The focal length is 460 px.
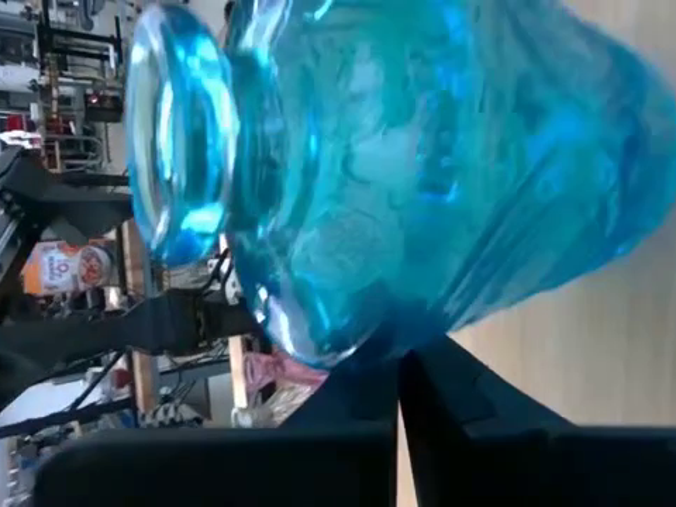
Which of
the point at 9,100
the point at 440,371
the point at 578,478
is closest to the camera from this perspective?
the point at 578,478

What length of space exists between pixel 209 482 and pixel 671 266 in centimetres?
26.0

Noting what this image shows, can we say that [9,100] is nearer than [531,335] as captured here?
No

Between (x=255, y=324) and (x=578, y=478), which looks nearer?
(x=578, y=478)

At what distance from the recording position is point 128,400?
6.503ft

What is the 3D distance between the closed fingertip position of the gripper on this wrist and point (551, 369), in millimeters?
225

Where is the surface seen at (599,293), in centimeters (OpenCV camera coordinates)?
(15.1, 2.3, 25.7)

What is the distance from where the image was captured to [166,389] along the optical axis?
6.126 ft

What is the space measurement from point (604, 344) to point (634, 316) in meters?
0.03

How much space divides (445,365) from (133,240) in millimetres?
1874

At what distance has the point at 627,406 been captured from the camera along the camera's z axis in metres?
0.25

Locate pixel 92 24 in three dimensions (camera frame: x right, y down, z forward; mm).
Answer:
(-2516, -2350, 4754)

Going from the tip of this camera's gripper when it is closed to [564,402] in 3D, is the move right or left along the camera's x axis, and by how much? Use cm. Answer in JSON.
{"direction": "right", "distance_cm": 12.8}

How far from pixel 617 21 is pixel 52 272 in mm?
2064

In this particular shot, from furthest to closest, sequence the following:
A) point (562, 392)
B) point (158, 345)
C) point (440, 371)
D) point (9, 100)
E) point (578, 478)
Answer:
point (9, 100) → point (158, 345) → point (562, 392) → point (440, 371) → point (578, 478)

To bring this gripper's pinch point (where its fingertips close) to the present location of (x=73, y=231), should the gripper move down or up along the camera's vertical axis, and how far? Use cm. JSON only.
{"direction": "up", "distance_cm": 3.2}

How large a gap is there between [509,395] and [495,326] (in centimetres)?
27.9

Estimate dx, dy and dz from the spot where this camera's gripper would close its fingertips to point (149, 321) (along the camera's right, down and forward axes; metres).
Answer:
(-0.247, 0.067, 0.467)

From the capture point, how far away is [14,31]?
14.795 feet

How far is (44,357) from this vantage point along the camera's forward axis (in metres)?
0.24

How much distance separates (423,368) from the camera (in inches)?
3.09

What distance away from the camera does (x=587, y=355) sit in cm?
26.7

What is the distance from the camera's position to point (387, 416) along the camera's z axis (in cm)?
6.2

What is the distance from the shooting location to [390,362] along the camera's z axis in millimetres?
79

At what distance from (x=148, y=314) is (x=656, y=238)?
53.7cm

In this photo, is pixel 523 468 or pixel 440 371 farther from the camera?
pixel 440 371

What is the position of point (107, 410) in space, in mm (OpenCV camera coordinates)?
(-964, 659, 1961)
